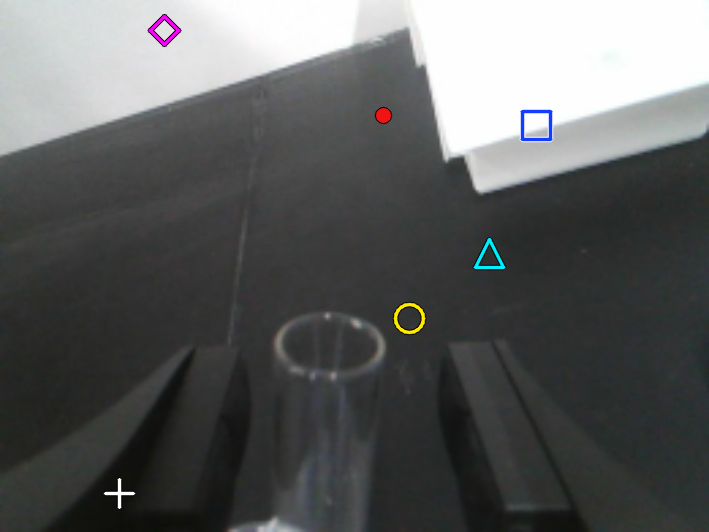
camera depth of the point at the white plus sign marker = 0.072 m
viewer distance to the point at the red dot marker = 0.449 m
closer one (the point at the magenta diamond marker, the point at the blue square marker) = The point at the blue square marker
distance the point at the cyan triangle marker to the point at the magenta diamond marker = 0.395 m
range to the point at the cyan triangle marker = 0.311 m
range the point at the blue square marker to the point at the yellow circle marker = 0.121 m
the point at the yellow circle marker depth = 0.297 m
